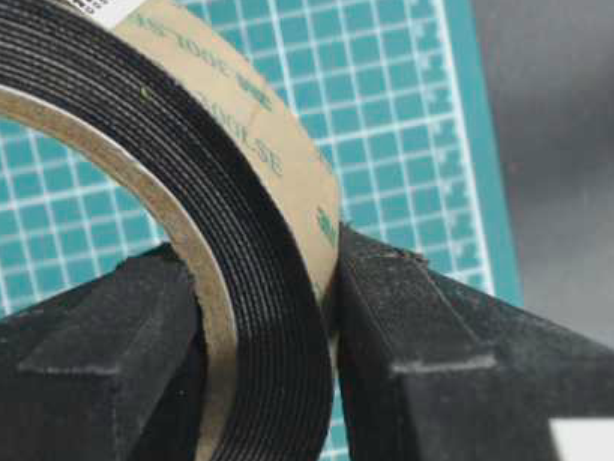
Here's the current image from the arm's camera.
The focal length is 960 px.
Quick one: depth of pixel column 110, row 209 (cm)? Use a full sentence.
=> Pixel column 110, row 209 is at a depth of 29.7 cm.
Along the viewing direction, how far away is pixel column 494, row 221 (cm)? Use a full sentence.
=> The distance between the camera and pixel column 494, row 221 comes out to 30.2 cm.
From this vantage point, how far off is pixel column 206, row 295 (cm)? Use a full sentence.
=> In this image, the depth of pixel column 206, row 295 is roughly 12.3 cm.
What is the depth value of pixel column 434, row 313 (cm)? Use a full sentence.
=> The scene depth at pixel column 434, row 313 is 10.6 cm.
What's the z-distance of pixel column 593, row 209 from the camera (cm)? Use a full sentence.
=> Measured from the camera, pixel column 593, row 209 is 30.5 cm away.
